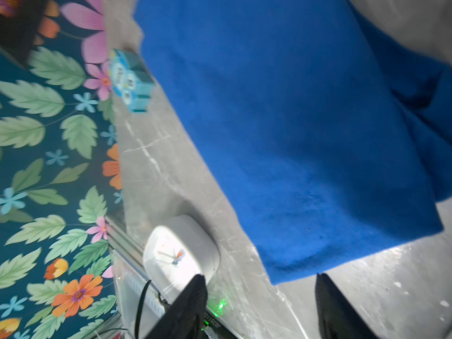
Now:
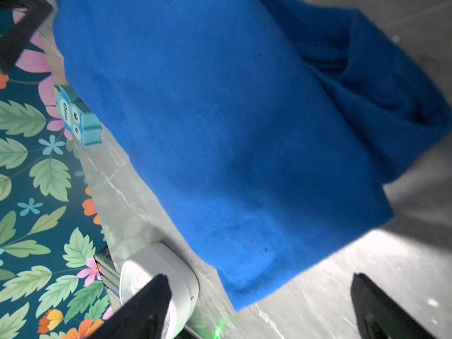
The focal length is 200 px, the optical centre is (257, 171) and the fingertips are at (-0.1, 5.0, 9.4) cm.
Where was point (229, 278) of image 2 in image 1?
[273, 256]
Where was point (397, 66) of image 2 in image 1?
out of view
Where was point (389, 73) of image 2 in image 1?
out of view
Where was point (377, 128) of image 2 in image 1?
[442, 160]
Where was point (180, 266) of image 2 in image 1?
[207, 240]
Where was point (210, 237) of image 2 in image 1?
[266, 219]
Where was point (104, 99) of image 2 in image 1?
[176, 77]
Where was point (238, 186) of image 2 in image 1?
[302, 180]
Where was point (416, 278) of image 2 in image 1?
[435, 282]
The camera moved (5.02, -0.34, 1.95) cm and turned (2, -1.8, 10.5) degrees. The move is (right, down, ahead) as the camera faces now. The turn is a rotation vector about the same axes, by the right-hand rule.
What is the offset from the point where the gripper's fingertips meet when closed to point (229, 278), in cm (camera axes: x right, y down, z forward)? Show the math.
In image 1: (273, 256)
Lens distortion: small
Without the rotation = (273, 256) rotated by (-2, 1.8, -10.5) degrees = (296, 260)
Parallax in x = 296 − 229 = 67 px
Pixels from centre = 296 − 257 = 39 px
Depth = (focal length × move right − pixels from centre × move ahead) / parallax = (200 × 5.02 − 39 × 1.95) / 67 = (1004 − 76.05) / 67 = 927.95 / 67 = 13.9 cm
Right of the camera ≈ -1.9 cm
Down from the camera ≈ 7.1 cm
Offset = (right, down, depth) − fingertips = (-1.9, 7.1, 13.9) − (-0.1, 5.0, 9.4) = (-1.8, 2.1, 4.5) cm
Between the fingers? no
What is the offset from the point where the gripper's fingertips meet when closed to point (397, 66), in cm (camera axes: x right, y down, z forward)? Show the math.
In image 1: out of view, so can't triangulate
Depth by eye ≈ 8.7 cm
Right of the camera ≈ 6.1 cm
Down from the camera ≈ -4.3 cm
Offset = (right, down, depth) − fingertips = (6.1, -4.3, 8.7) − (-0.1, 5.0, 9.4) = (6.2, -9.3, -0.7) cm
Between the fingers? no
